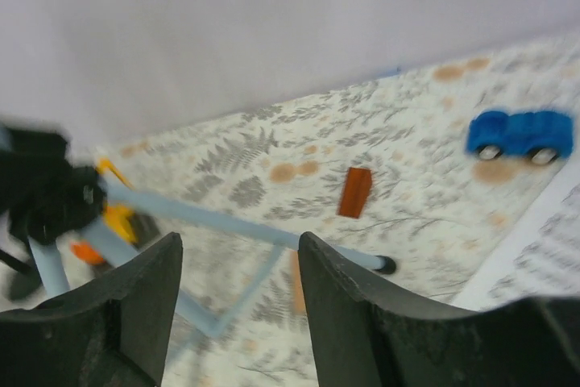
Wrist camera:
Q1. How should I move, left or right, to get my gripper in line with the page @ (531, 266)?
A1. Hmm, right.

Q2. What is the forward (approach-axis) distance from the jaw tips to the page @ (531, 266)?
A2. 76 millimeters forward.

